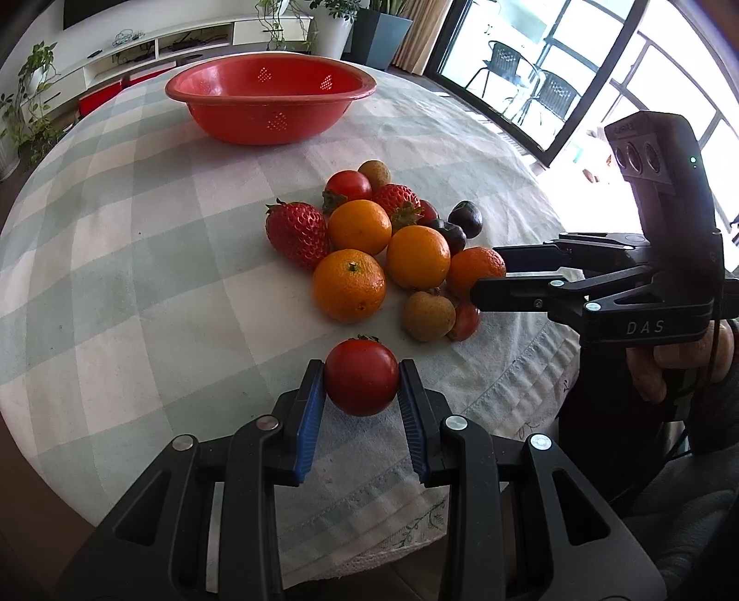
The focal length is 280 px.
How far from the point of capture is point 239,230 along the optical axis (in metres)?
0.165

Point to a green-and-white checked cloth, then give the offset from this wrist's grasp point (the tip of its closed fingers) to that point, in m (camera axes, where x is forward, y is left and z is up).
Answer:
(139, 241), offset (0.011, 0.143, 0.070)

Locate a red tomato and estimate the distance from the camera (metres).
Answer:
[361, 383], 0.104 metres

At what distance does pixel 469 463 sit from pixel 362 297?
8.9 centimetres

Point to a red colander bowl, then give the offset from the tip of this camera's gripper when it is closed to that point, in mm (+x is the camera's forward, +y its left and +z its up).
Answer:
(270,103), offset (17, 58, 160)

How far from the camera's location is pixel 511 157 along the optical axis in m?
0.329

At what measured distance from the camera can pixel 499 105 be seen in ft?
6.142

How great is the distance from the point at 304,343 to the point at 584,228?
2022mm

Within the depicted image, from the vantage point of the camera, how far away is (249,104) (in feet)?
0.473

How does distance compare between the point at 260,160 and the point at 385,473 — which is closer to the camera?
the point at 385,473

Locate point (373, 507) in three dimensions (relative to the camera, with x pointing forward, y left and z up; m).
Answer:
(0.102, -0.006, -0.095)

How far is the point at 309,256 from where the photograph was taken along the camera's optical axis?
14.9cm

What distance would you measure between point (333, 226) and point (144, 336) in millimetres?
122

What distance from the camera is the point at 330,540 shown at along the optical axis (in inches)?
3.55

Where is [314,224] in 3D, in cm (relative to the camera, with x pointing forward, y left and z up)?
(14.9, 2.5, 3.9)

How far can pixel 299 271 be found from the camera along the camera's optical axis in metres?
0.161

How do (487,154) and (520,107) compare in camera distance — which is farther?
(520,107)

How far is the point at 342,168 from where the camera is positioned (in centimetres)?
22.0

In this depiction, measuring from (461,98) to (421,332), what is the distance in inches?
103.37

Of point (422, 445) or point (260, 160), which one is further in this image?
point (260, 160)
